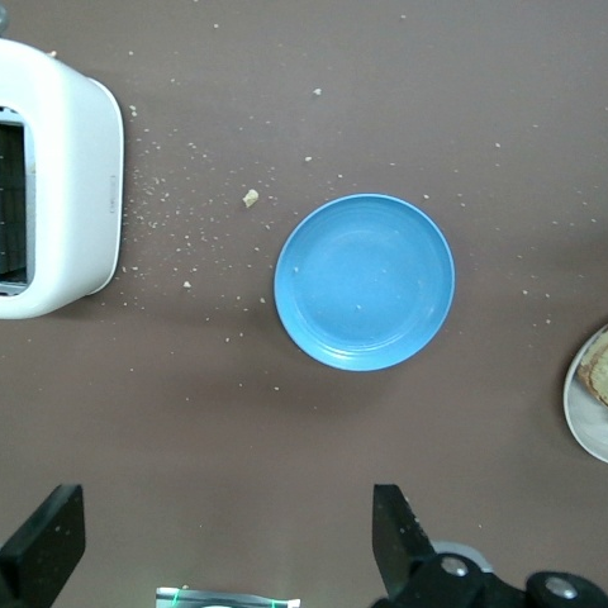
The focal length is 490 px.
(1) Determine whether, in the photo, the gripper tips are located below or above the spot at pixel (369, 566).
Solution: above
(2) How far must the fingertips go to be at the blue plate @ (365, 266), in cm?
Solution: 42.4
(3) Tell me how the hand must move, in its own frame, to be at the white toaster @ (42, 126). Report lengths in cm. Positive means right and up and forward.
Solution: -16.0, +18.5, +23.0
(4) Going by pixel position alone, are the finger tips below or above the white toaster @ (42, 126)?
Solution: below
